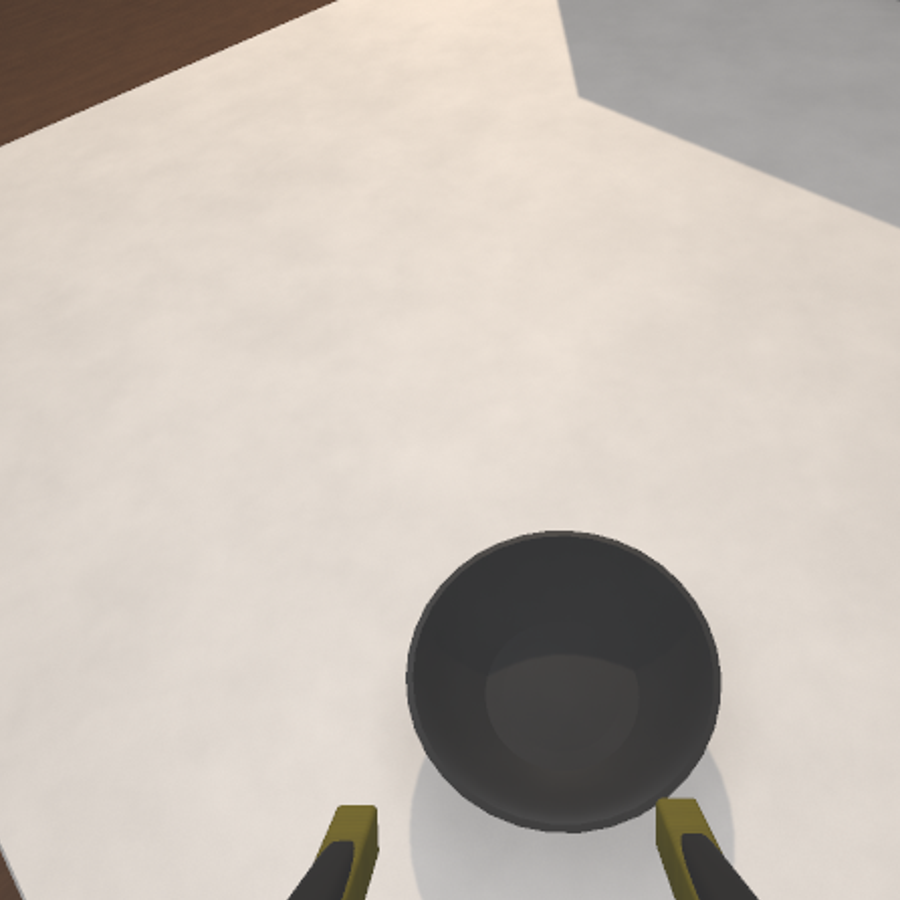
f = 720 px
<question>Which way, and how far, should the hand shift sideways to be centered on the bowl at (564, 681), in cm?</question>
<answer>Right: 2.4 cm.</answer>
<question>How much should the claw move across and up or down to aim at the point at (422, 566), in cm?</question>
<answer>Left: 4.6 cm, up: 0.1 cm.</answer>
<question>Project the fingertip-to-bowl vector onto the approach axis: how long is it, in cm?</question>
<answer>18.7 cm.</answer>
<question>Quick check: fingertips to the point at (422, 566), along the approach axis, how far, in cm?</question>
<answer>23.7 cm.</answer>
